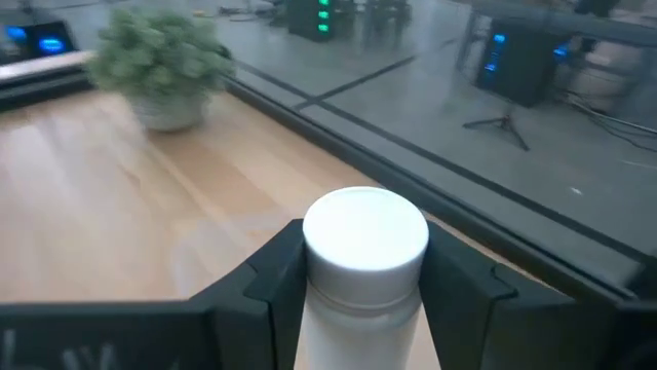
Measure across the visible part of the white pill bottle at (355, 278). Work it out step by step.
Physical size ~ 3.0 cm
Opposite edges: (308, 278), (418, 278)
Size in the image = 418 - 308 = 110 px
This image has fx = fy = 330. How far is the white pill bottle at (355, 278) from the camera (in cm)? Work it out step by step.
Depth = focal length * physical size / size in the image = 330 * 3.0 / 110 = 9.0 cm
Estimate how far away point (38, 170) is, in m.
0.37
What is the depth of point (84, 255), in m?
0.28
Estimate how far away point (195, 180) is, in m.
0.36
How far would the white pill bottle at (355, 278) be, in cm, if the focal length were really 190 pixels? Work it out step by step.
Depth = focal length * physical size / size in the image = 190 * 3.0 / 110 = 5.2 cm
